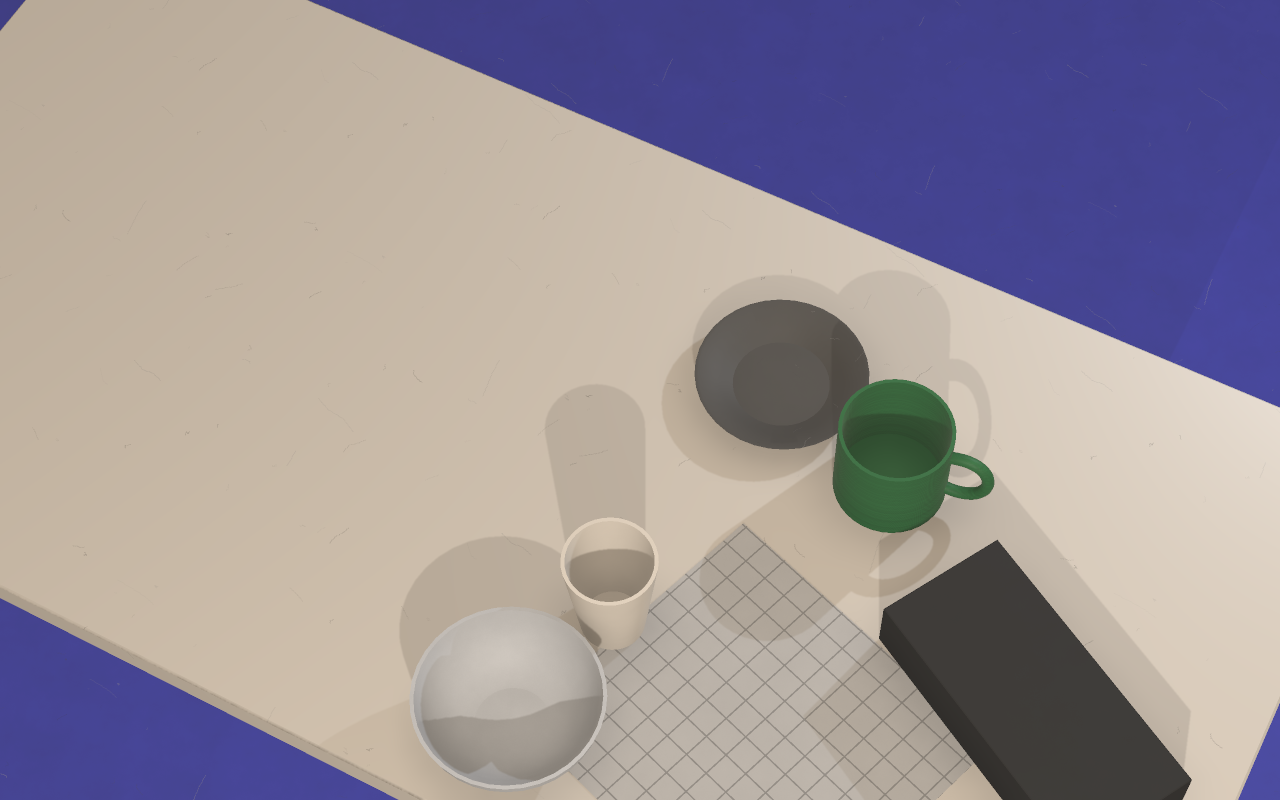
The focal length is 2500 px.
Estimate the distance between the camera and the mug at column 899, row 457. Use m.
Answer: 2.03 meters
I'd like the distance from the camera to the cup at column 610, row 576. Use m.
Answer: 1.95 meters
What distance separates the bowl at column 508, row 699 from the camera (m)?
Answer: 1.92 meters
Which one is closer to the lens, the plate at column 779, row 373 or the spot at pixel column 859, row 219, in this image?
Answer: the plate at column 779, row 373
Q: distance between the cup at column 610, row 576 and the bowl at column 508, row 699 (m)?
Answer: 0.12 meters
